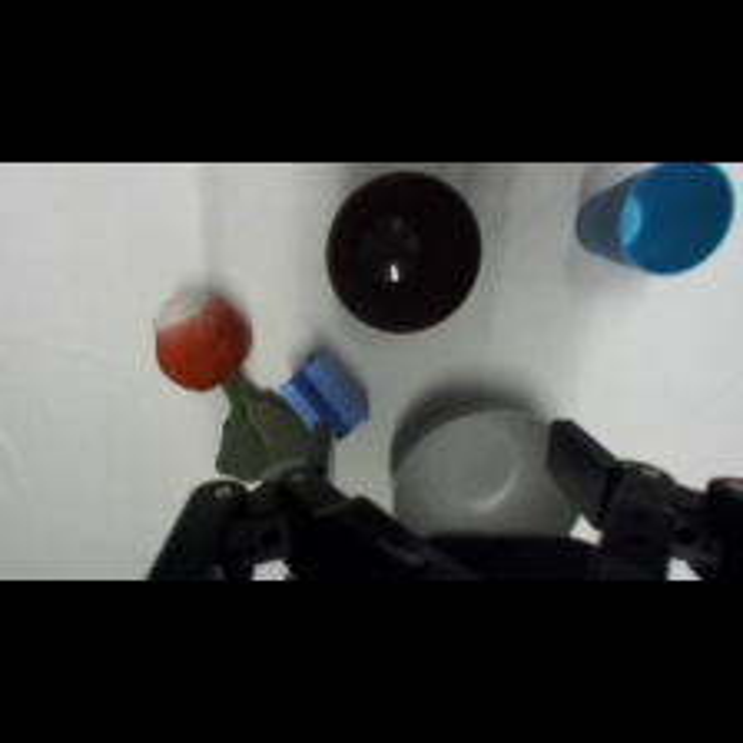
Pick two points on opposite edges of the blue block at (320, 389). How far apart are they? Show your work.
True span ≈ 7.2 cm
Edge pixels: (298, 368), (357, 426)
Span in pixels = √((357 − 298)² + (426 − 368)²) = 83 px
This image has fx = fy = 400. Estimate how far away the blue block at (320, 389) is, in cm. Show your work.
Distance from the camera = focal length × true span ÷ span in pixels = 400 × 7.2 ÷ 83 = 34.7 cm
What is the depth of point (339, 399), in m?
0.341
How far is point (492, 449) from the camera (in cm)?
41.5
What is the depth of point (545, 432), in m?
0.373
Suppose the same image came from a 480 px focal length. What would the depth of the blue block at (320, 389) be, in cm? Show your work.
Distance from the camera = focal length × true span ÷ span in pixels = 480 × 7.2 ÷ 83 = 41.6 cm
